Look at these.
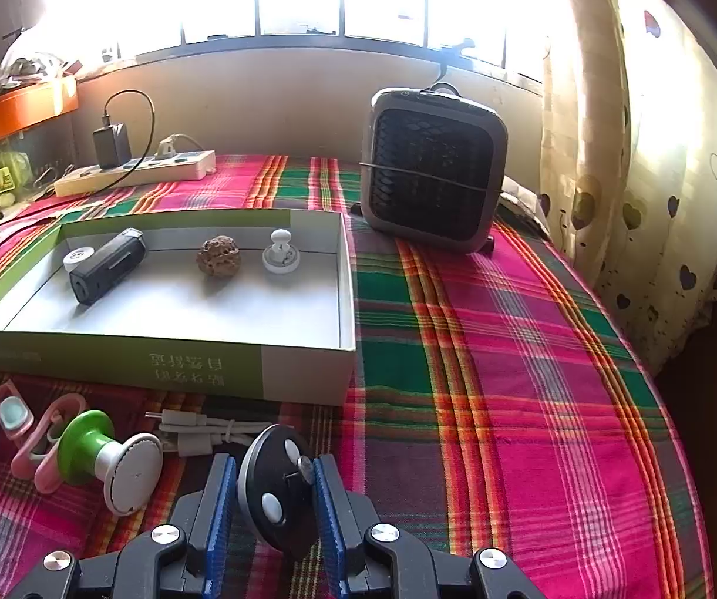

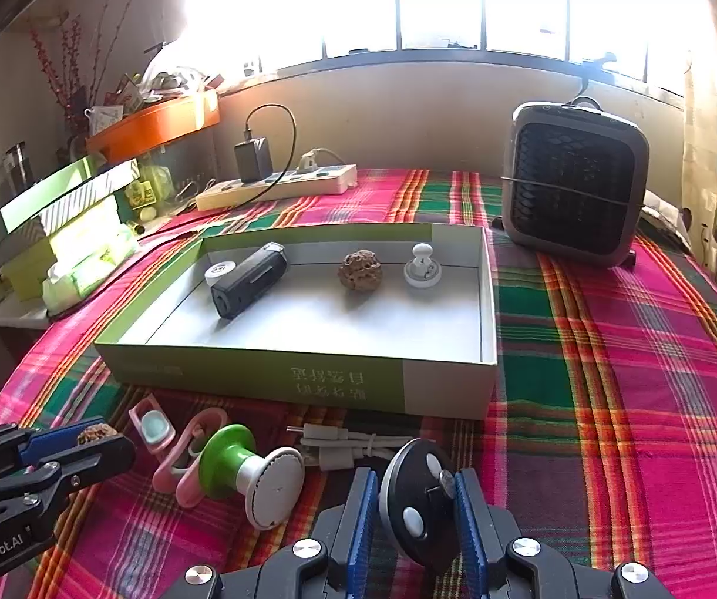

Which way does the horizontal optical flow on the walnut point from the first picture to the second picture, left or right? right
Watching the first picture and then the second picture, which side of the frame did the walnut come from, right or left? left
